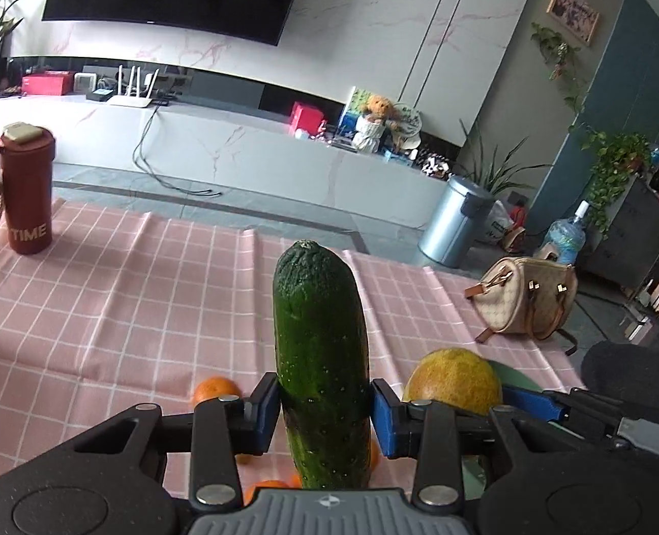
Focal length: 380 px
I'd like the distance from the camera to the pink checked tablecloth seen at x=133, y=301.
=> about 39.8 centimeters
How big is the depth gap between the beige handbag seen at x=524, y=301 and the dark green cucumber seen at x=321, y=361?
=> about 44.2 centimeters
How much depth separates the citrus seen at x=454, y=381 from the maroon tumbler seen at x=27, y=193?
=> about 16.3 centimeters
